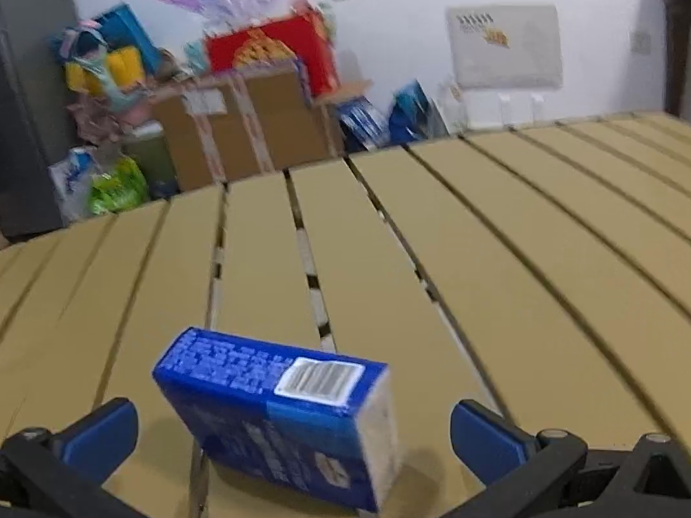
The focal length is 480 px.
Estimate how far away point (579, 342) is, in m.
0.19
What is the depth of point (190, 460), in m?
0.18
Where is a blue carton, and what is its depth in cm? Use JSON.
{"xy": [288, 415], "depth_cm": 12.6}
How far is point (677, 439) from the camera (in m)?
0.13
